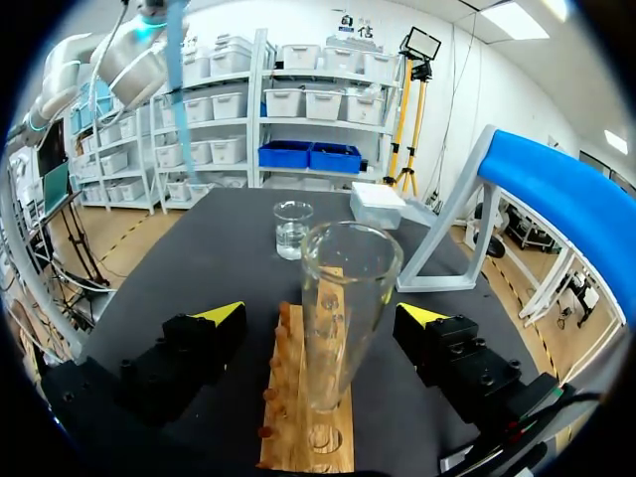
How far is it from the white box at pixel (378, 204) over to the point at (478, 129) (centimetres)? 266.3 centimetres.
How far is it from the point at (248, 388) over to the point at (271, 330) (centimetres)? 8.2 centimetres.
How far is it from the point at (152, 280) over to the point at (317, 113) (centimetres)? 154.1 centimetres.
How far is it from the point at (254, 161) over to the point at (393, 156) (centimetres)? 115.0 centimetres.
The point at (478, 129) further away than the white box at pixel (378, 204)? Yes.
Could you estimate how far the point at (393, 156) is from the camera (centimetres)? 152.0 centimetres.
